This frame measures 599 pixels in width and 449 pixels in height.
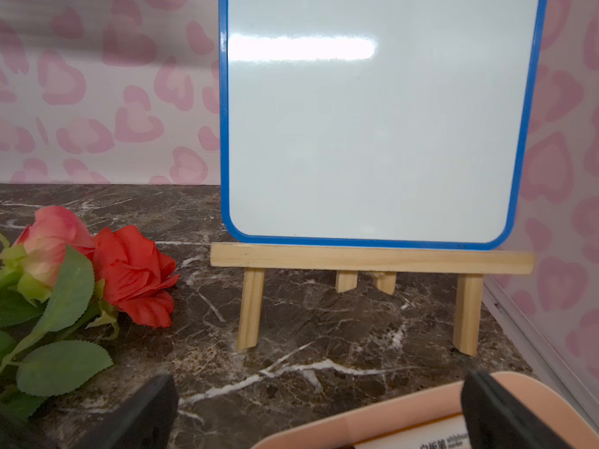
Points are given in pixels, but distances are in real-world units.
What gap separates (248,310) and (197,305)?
7.1 centimetres

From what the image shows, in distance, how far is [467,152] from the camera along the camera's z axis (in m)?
0.202

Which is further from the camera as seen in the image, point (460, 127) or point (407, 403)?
point (460, 127)

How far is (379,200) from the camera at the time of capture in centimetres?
20.9

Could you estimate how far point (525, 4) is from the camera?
7.26 inches

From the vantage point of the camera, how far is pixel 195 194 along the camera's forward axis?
1.421 feet

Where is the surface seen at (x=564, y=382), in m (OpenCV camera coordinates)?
(0.267, 0.148, 0.282)

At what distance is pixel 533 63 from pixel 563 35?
0.610 ft

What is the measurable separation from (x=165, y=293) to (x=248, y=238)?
0.112 meters

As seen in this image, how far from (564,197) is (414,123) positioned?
0.757 ft

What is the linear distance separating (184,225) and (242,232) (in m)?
0.188

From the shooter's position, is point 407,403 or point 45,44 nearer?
point 407,403

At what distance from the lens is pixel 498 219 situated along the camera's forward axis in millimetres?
210

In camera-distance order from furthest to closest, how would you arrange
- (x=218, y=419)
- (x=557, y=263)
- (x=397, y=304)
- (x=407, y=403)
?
1. (x=557, y=263)
2. (x=397, y=304)
3. (x=218, y=419)
4. (x=407, y=403)

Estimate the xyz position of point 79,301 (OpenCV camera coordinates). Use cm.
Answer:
(-16.0, 5.2, 22.4)

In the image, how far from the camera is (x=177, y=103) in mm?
440

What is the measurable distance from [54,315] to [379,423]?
235 mm

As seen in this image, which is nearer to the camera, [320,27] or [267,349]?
[320,27]

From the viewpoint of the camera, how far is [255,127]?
0.200 metres

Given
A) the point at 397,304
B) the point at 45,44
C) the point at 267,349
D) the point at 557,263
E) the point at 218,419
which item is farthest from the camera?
the point at 45,44

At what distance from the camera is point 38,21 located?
38.0cm

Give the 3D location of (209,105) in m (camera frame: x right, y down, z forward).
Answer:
(-0.132, -0.166, 0.444)

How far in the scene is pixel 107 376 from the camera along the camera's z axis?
0.721ft
